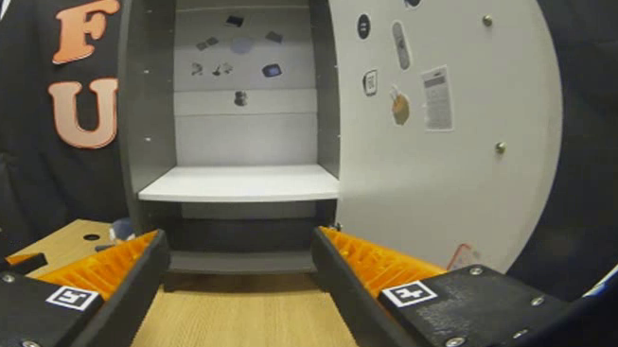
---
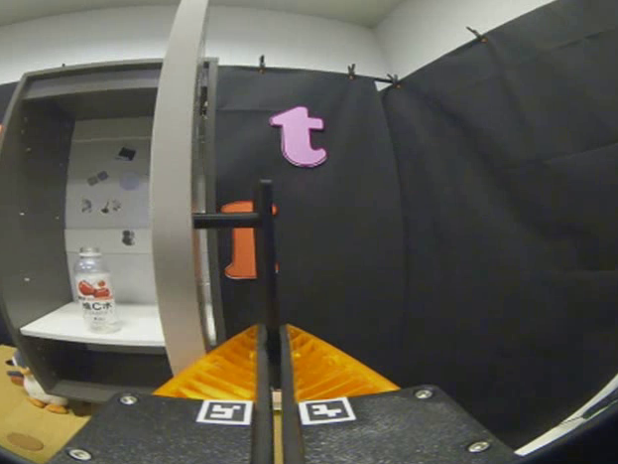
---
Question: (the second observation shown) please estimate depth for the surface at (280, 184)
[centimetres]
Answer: 95.6 centimeters

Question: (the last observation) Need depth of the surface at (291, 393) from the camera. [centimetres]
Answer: 8.5 centimeters

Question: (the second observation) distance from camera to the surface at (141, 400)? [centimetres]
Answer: 6.5 centimeters

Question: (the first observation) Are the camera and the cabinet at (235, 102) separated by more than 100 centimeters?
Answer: no

